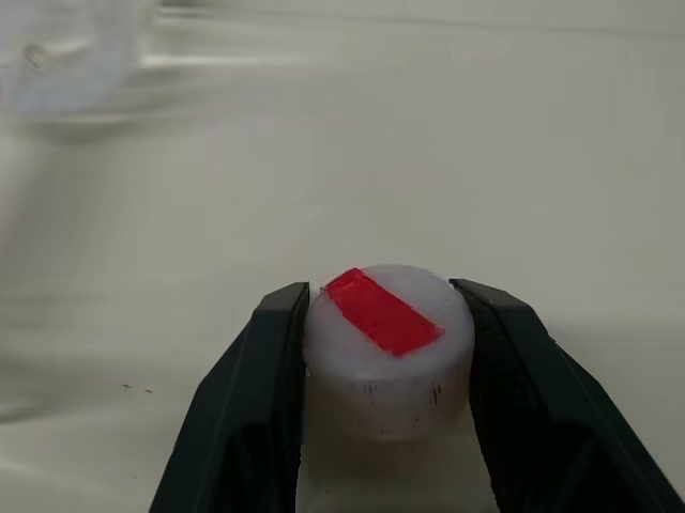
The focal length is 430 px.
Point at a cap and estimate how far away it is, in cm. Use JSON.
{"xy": [386, 347], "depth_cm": 7.6}
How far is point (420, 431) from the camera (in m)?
0.081
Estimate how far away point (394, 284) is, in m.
0.087
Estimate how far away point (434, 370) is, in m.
0.074
